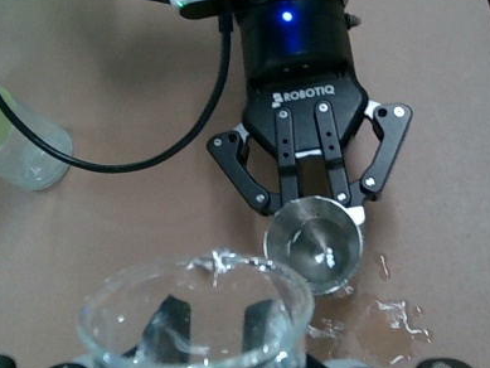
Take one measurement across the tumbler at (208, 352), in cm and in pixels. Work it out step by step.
Real size ≈ 4.8 cm
Edges: (90, 352), (304, 352)
Size in pixels = 304 - 90 = 214 px
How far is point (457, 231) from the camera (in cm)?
36.2
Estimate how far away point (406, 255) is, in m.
0.367
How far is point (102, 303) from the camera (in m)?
0.138
